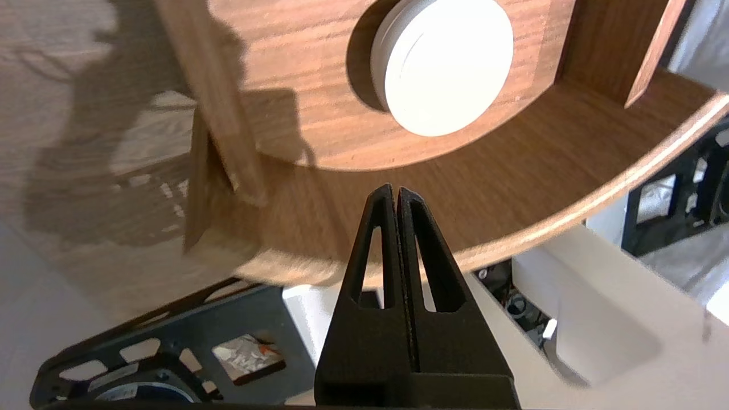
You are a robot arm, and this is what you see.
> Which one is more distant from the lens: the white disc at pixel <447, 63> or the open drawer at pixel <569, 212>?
the open drawer
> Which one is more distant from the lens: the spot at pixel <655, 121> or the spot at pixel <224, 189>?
the spot at pixel <655, 121>
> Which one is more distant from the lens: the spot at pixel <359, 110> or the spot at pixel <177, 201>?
the spot at pixel <177, 201>
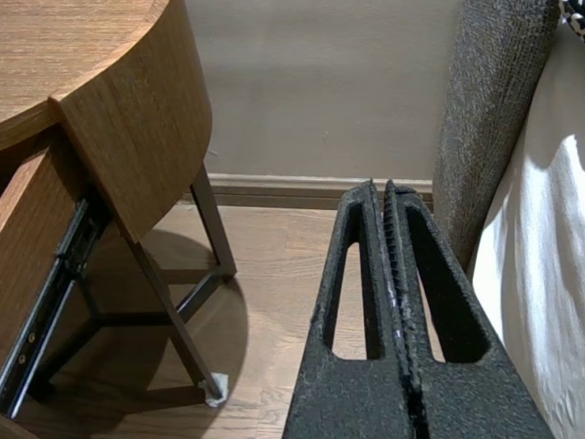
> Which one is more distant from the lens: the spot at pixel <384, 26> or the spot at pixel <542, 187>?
the spot at pixel <384, 26>
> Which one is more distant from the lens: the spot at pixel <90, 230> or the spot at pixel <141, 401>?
the spot at pixel <141, 401>
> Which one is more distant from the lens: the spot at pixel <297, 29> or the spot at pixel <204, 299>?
the spot at pixel <204, 299>
